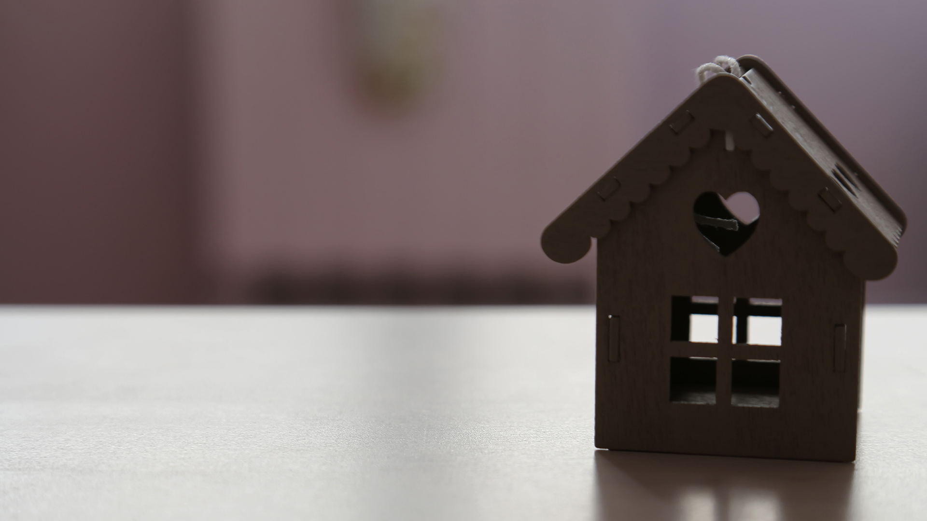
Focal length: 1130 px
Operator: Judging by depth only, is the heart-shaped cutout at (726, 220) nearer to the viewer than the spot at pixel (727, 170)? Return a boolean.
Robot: False
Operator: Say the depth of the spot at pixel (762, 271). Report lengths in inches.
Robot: That's 8.1 inches.
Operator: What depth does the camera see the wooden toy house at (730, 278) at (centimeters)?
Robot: It's about 20.7 centimeters away.
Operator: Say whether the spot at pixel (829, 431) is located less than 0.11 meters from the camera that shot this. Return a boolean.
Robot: False
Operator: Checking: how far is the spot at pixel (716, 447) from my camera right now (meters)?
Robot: I'd say 0.211 meters.
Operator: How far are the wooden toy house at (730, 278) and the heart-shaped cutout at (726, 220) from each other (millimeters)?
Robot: Estimated: 42 millimeters.
